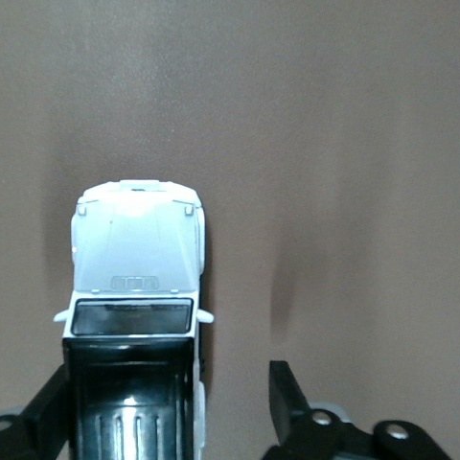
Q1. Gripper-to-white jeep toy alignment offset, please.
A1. 1.1 centimeters to the left, 3.7 centimeters up.

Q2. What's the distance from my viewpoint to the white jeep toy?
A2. 12.9 centimeters.

